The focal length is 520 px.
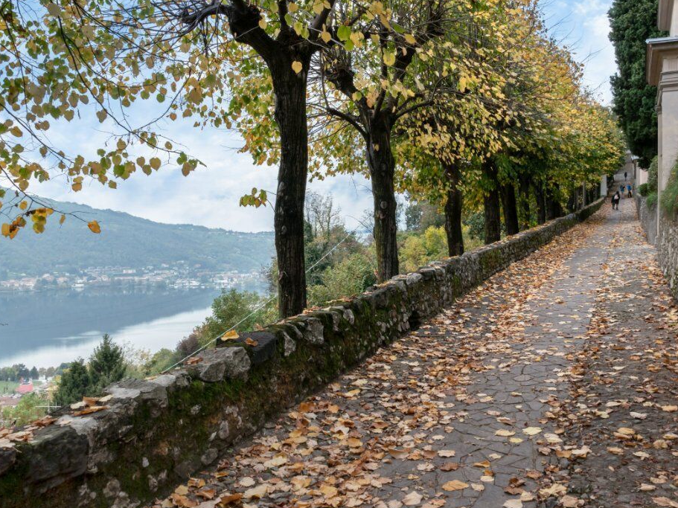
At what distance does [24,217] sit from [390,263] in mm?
7480

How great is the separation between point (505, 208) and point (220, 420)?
60.0 feet

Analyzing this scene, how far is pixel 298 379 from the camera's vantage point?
17.7 ft

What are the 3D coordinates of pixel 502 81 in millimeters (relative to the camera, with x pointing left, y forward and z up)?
(-3503, 11000, 3691)

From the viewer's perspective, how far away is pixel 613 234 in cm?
2423

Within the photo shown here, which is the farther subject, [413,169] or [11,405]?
[11,405]

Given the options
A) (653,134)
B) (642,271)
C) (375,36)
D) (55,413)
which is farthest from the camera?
(653,134)

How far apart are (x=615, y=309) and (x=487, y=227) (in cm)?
1039

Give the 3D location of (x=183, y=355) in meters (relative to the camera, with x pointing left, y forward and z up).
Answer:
(11.60, 39.70, -7.55)

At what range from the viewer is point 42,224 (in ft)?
15.6

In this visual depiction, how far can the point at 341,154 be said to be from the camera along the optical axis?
48.6ft

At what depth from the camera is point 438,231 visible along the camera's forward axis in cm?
4411

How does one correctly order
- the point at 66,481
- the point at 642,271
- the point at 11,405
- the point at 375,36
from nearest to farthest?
the point at 66,481 < the point at 375,36 < the point at 642,271 < the point at 11,405

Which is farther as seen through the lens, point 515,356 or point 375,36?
point 375,36

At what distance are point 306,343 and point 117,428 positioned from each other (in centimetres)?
248

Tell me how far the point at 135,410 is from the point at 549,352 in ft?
17.1

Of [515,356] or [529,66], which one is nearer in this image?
[515,356]

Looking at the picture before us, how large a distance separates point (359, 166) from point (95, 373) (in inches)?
769

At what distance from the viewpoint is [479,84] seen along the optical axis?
1130 cm

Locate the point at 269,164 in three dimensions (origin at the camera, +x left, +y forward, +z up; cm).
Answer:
(151, 1137, 194)

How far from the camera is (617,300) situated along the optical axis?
9.41 m

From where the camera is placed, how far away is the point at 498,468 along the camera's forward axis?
12.8 feet

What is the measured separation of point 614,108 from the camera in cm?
2329
